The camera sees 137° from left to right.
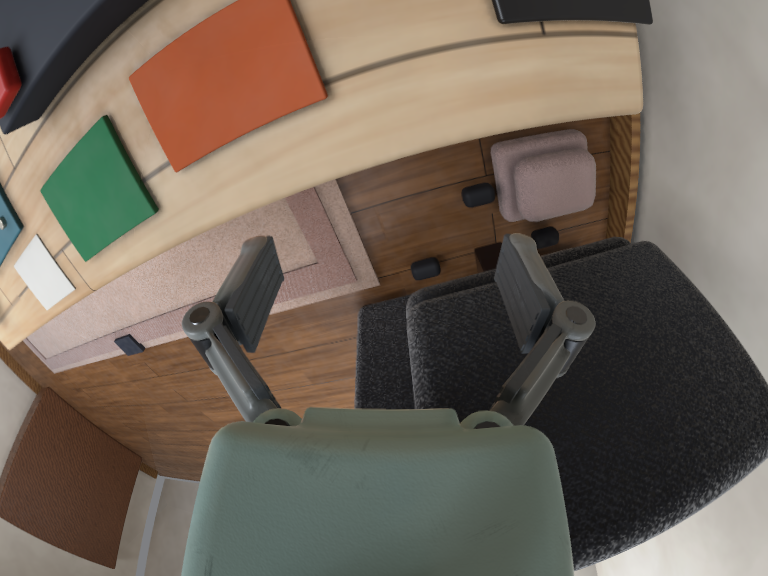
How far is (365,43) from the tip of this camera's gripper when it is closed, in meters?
0.141

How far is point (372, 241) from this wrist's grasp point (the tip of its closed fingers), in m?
0.960

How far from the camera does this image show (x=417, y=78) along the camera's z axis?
175 mm

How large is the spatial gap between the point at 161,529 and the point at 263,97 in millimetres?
5273

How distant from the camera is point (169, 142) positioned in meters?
0.182

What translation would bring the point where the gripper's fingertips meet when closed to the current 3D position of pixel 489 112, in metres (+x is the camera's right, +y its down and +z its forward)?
(0.071, -0.106, 0.054)

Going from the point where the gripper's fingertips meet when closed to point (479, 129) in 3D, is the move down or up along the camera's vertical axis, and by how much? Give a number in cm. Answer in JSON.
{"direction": "up", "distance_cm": 9.6}

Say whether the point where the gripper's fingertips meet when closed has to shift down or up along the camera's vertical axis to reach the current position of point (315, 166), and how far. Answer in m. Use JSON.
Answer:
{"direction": "up", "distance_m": 0.072}

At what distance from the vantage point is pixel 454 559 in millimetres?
36

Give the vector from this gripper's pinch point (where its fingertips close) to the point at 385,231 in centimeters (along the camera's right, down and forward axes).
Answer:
(0.3, -17.5, 92.5)

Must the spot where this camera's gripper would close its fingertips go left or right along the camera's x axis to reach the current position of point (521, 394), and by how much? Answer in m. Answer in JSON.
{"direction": "right", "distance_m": 0.034}

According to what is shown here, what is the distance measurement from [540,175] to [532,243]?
30.89 inches

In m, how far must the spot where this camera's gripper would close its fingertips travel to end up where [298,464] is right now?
0.099

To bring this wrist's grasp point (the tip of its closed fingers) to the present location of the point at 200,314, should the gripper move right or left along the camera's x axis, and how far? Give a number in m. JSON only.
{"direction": "left", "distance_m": 0.062}

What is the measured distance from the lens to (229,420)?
76.10 inches

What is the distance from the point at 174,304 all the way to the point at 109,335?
0.673 metres

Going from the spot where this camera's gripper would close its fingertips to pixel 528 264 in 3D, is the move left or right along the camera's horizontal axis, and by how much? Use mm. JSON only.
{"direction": "right", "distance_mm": 51}

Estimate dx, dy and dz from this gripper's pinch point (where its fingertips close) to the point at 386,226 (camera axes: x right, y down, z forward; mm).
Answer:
(7, -189, 913)

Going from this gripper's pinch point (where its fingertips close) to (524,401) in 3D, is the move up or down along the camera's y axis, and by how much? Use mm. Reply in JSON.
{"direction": "down", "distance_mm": 44}

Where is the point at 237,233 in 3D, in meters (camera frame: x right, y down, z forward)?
(-0.506, -0.188, 1.020)
